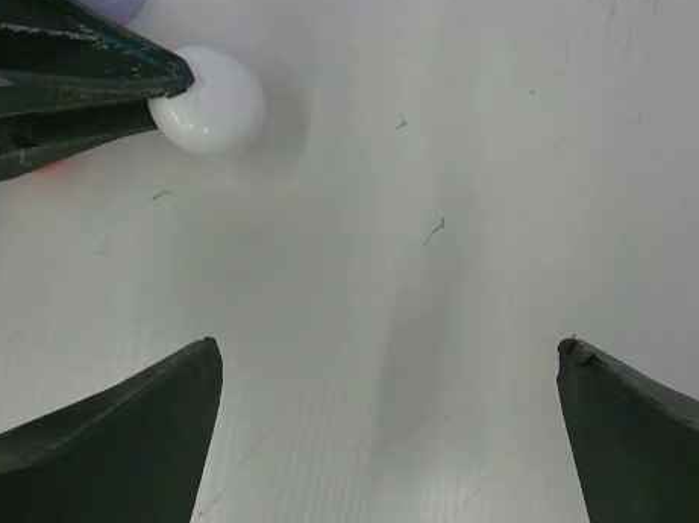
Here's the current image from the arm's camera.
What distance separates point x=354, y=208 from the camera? Somewhere near 29.4 cm.
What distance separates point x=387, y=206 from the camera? Somewhere near 29.3 cm.
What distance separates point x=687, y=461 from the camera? Somewhere near 8.0 cm.
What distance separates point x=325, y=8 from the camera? Somewhere near 31.8 cm.
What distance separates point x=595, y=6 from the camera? Somewhere near 31.5 cm.
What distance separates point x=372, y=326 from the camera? Somewhere near 28.1 cm.
